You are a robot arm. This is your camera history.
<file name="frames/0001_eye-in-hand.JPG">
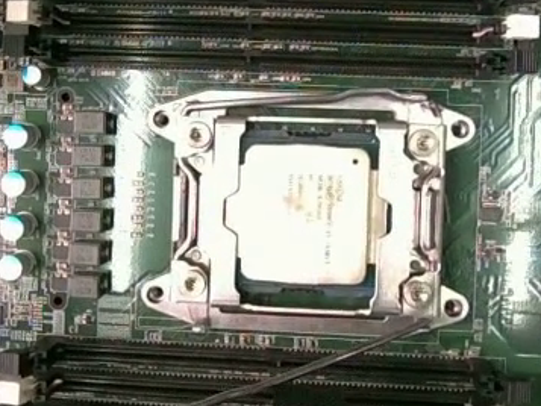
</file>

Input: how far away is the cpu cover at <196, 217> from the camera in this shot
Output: 18.8 cm
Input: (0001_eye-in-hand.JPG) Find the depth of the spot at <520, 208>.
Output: 18.9 cm
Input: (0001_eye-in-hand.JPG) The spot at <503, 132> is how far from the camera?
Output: 18.8 cm
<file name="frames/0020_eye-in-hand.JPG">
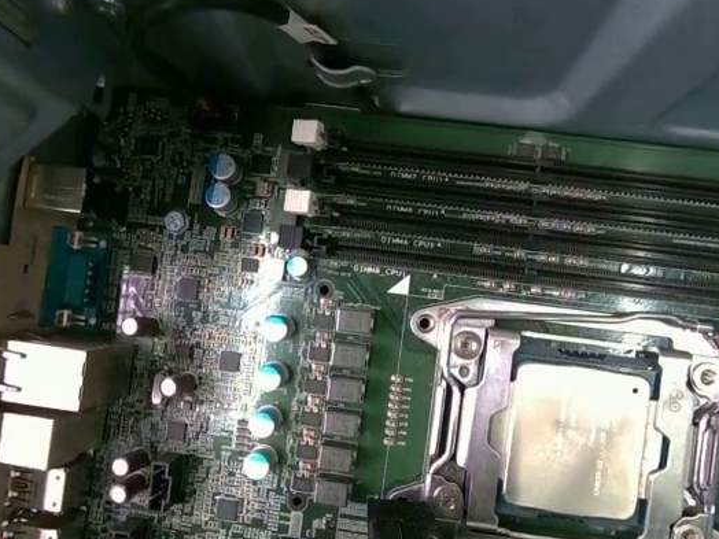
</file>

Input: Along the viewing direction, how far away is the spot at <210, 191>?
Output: 16.5 cm
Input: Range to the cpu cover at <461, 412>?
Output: 15.9 cm
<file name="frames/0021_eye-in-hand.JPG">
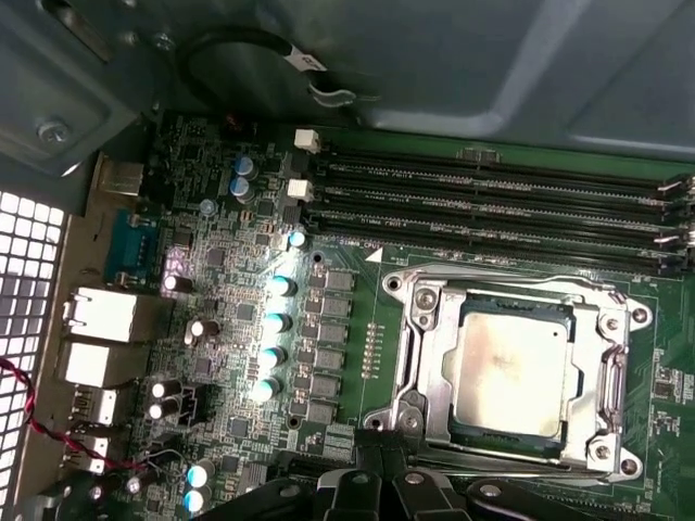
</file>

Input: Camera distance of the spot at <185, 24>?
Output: 12.9 cm
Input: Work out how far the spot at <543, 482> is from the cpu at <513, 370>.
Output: 4.4 cm
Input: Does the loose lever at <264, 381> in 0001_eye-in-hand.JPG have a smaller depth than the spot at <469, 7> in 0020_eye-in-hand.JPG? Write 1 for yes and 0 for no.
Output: 0
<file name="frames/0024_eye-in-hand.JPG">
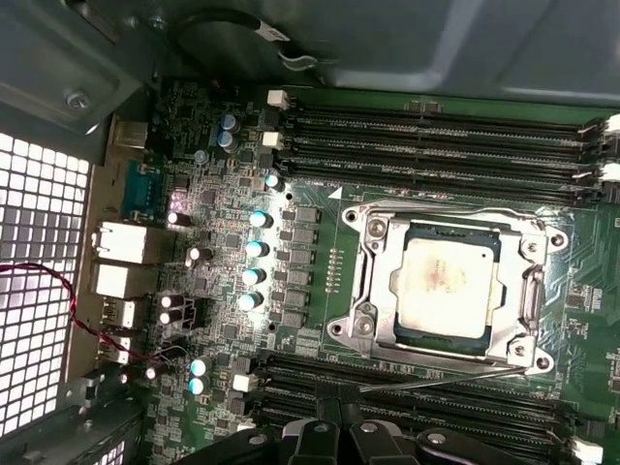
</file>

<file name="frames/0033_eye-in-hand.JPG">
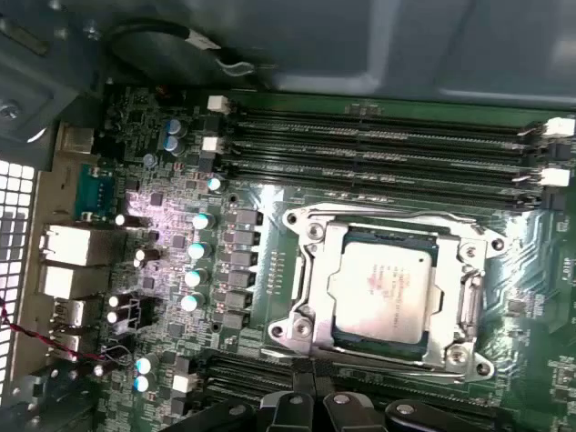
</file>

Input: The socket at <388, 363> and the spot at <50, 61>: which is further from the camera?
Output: The socket at <388, 363>
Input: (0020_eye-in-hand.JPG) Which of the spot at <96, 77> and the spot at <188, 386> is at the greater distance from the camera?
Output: The spot at <188, 386>
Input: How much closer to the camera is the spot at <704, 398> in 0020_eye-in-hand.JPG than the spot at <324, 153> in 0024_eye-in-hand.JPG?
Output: 3.5 cm
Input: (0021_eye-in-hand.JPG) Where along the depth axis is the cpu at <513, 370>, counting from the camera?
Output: 15.8 cm
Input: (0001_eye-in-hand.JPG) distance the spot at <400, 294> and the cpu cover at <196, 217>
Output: 6.7 cm
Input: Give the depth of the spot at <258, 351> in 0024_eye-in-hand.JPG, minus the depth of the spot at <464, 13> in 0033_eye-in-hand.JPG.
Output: 7.9 cm
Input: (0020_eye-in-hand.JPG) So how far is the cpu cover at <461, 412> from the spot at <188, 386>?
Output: 8.3 cm
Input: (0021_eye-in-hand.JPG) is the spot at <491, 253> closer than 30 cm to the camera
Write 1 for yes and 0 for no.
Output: 1
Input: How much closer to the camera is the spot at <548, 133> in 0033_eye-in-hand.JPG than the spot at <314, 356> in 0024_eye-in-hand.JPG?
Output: 4.4 cm
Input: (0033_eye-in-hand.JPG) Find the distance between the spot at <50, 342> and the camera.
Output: 17.8 cm
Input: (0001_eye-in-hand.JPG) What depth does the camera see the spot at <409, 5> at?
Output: 18.3 cm
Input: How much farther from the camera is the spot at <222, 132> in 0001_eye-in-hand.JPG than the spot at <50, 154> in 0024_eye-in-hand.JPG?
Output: 3.5 cm
